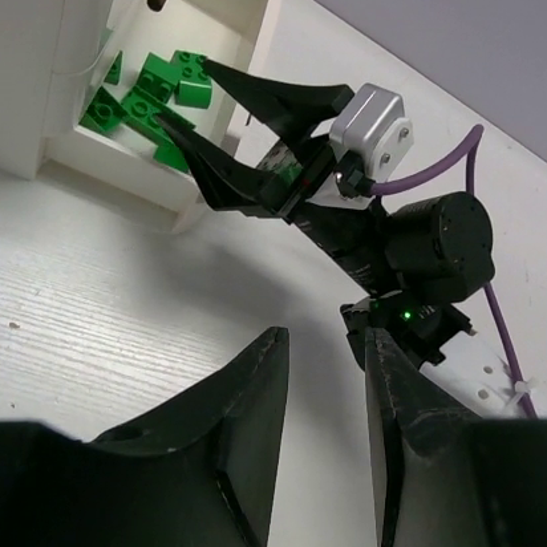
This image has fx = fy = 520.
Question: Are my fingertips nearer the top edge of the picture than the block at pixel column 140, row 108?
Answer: Nope.

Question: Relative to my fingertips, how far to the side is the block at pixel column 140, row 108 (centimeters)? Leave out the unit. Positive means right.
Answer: -18.1

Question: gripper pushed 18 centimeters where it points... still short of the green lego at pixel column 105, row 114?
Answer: Yep.

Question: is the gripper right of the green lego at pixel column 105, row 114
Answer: Yep.

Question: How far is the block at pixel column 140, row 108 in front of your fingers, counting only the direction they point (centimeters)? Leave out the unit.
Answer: 33.2

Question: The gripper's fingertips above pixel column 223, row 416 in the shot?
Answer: Yep.

